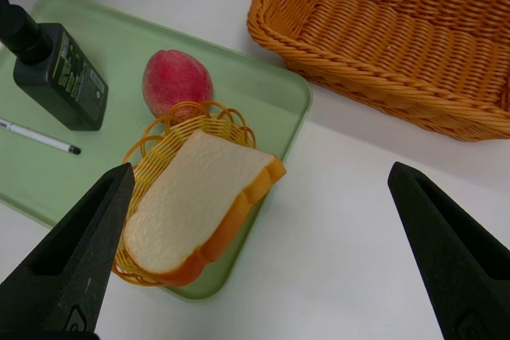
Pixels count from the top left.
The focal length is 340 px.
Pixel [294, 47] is 8.5 cm above the table.
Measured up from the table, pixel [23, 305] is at 27.0 cm.
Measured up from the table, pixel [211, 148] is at 5.9 cm.
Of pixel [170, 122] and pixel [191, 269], pixel [191, 269] is higher.
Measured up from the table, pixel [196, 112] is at 4.6 cm.
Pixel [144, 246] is 6.4 cm above the table.
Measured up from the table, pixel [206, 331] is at 0.0 cm.
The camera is 33.4 cm above the table.
